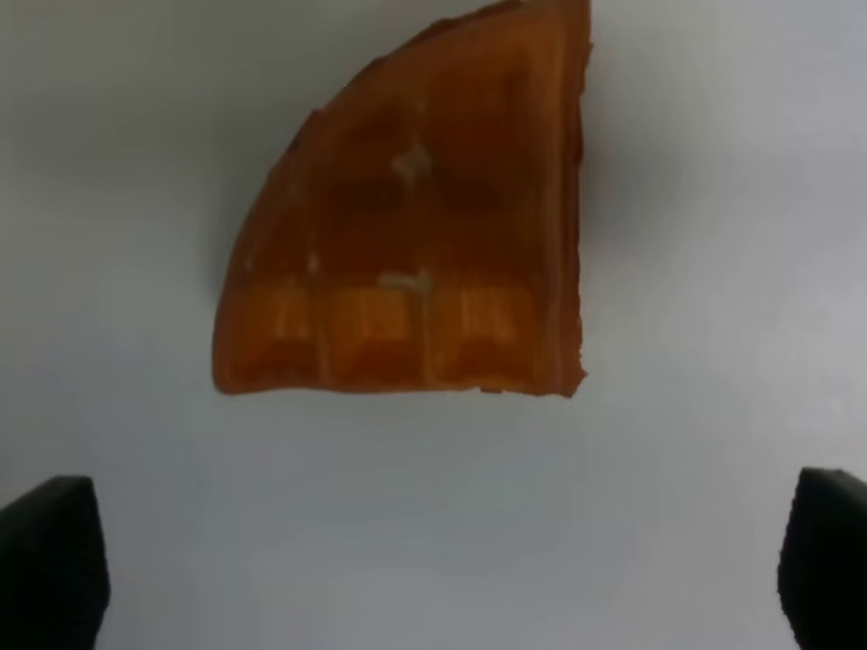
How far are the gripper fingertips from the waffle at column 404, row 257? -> The waffle at column 404, row 257 sits 68 mm from the gripper's fingertips.
